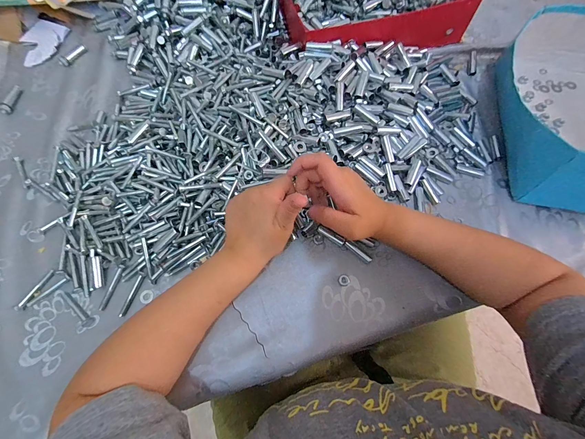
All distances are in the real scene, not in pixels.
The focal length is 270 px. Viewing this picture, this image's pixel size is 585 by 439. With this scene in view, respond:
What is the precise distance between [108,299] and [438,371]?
0.516 meters

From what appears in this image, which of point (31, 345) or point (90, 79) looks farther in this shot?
point (90, 79)

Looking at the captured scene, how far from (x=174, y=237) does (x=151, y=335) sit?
0.127m

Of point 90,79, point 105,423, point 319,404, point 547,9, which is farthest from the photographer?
point 90,79

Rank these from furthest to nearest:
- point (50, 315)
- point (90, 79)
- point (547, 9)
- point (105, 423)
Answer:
point (90, 79)
point (547, 9)
point (50, 315)
point (105, 423)

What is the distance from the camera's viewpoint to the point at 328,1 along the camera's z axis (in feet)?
1.474

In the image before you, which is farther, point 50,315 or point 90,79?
point 90,79

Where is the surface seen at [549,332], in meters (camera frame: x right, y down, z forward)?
(0.231, 0.102, 0.247)

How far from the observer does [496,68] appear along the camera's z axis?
18.76 inches

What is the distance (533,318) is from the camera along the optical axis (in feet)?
0.867

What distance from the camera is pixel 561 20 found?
40.7 cm

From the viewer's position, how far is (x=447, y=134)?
41.4cm

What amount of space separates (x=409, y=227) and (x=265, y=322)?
0.657ft

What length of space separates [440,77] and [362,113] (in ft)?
0.624

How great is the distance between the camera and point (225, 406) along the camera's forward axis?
471 mm

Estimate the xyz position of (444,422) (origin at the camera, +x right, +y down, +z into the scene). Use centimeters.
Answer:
(13.0, 17.4, 23.4)

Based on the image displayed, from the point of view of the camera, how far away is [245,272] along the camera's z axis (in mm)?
293

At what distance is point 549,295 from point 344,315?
7.99 inches

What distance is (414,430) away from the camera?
0.235 meters

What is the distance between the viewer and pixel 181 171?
38.9cm

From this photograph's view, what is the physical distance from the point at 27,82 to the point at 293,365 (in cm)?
62.5

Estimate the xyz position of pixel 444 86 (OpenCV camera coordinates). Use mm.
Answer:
(246, -215, 444)

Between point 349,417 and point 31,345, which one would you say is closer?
point 349,417
